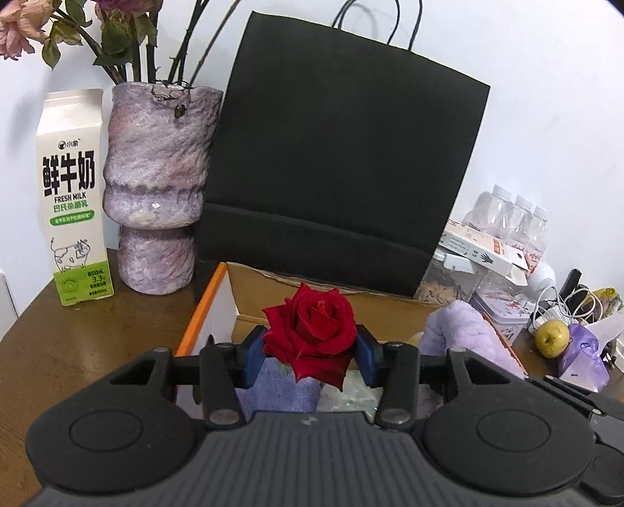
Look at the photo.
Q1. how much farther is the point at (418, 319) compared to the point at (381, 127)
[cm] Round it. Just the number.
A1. 8

